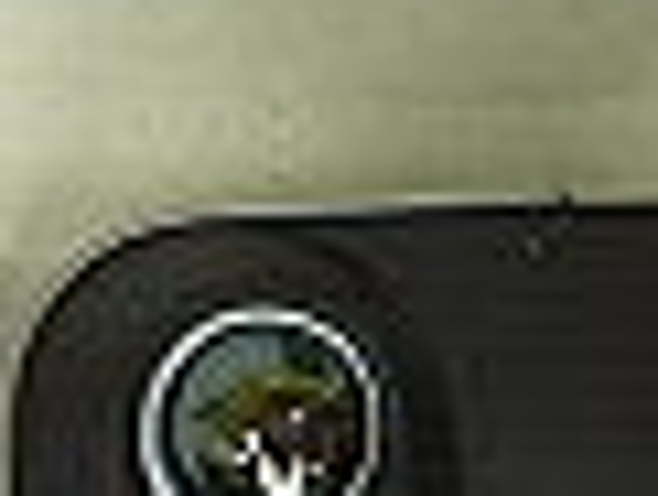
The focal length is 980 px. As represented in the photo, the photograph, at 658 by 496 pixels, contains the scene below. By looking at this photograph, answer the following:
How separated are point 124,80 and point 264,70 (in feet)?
0.247

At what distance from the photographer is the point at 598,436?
251 millimetres

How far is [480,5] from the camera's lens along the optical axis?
60.8cm

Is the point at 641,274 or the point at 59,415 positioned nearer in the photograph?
the point at 59,415

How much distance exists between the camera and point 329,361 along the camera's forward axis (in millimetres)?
224

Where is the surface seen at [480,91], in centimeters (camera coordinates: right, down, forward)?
(9.3, -9.6, 59.5)

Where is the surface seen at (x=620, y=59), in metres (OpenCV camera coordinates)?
(0.192, -0.125, 0.633)

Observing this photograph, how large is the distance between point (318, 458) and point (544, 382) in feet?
0.228

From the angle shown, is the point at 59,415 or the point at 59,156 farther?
the point at 59,156

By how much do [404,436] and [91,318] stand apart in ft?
0.252

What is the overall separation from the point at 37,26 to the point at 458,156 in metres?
0.238

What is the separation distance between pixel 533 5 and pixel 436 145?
124 mm

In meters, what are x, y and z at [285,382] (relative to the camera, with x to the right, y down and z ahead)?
(-0.009, 0.029, 0.218)

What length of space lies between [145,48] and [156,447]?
1.190 ft

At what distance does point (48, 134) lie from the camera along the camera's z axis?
1.691ft

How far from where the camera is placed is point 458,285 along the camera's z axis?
0.252m

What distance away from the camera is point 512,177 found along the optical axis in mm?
589

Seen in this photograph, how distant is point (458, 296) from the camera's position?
0.251 meters

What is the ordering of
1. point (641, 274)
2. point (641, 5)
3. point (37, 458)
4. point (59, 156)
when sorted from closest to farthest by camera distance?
point (37, 458) < point (641, 274) < point (59, 156) < point (641, 5)

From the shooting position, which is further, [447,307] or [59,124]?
[59,124]

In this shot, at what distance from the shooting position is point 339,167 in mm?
557

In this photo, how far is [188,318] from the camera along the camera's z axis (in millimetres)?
222

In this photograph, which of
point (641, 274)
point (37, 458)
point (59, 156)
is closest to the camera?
point (37, 458)
